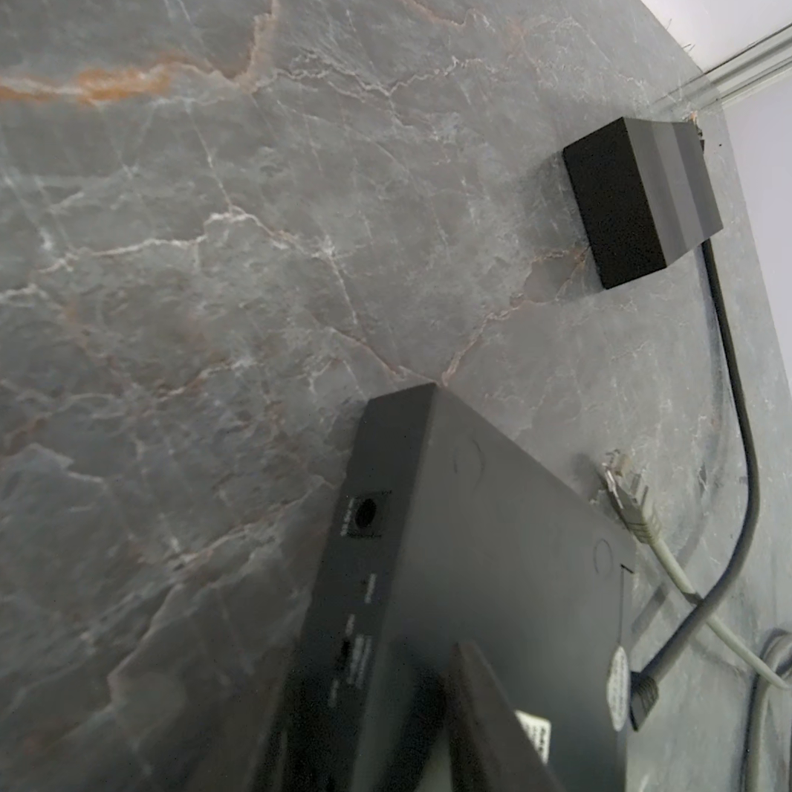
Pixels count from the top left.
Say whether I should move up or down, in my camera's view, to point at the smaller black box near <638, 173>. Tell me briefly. Up, in its own frame.
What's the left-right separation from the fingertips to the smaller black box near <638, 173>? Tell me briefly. Roughly 12.4 centimetres right for the smaller black box near <638, 173>.
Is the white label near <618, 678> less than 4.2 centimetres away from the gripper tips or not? nope
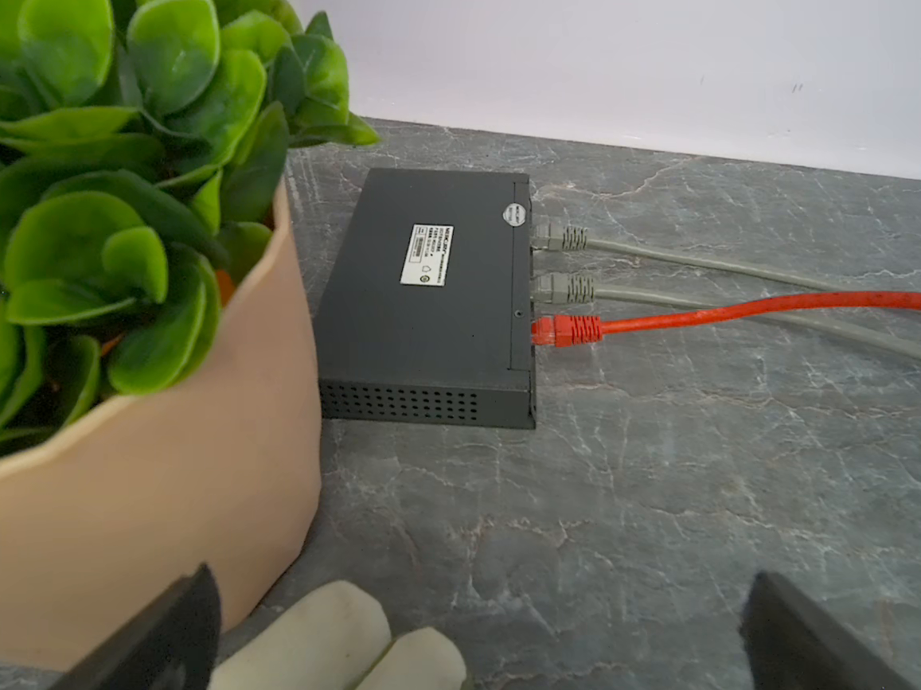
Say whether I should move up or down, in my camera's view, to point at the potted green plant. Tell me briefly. Up, in its own frame.
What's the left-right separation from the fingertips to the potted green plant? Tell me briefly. Roughly 7.5 centimetres left for the potted green plant.
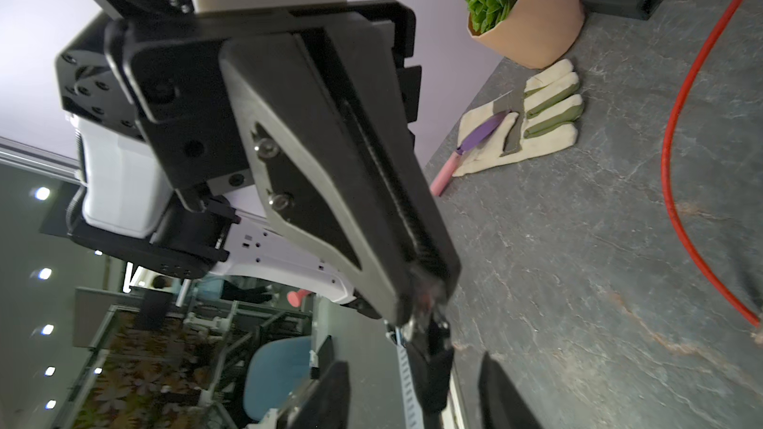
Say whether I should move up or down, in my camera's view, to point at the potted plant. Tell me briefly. Up, in its own frame.
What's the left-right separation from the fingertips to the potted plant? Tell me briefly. Roughly 15.5 centimetres right for the potted plant.
